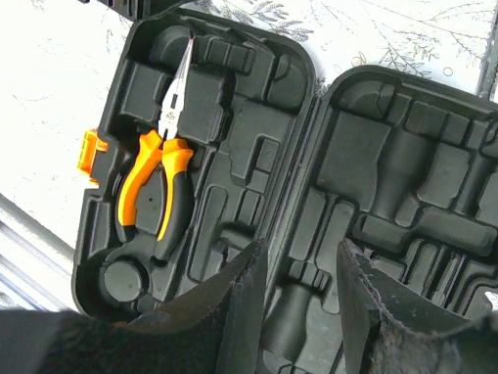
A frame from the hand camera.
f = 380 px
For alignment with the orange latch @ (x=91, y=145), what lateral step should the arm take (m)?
Looks like 0.174m left.
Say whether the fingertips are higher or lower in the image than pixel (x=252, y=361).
The fingertips are higher in the image.
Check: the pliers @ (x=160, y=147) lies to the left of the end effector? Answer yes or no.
yes
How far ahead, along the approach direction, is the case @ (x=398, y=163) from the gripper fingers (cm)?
10.2cm more.
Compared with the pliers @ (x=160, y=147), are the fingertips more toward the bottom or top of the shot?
The fingertips are nearer the bottom of the shot than the pliers @ (x=160, y=147).
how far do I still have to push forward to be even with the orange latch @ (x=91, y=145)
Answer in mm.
Estimated 152mm.
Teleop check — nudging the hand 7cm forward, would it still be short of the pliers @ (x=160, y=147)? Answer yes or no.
yes
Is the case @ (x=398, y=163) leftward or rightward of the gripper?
That's right.
